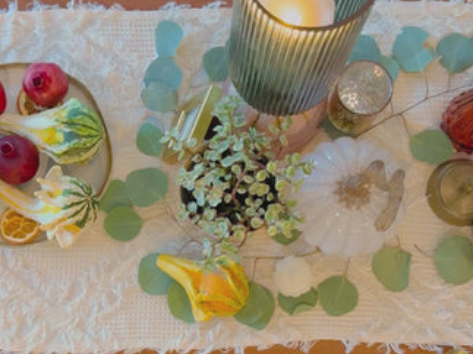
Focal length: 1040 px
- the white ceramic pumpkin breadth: 13 centimeters
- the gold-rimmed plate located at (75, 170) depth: 118 centimeters
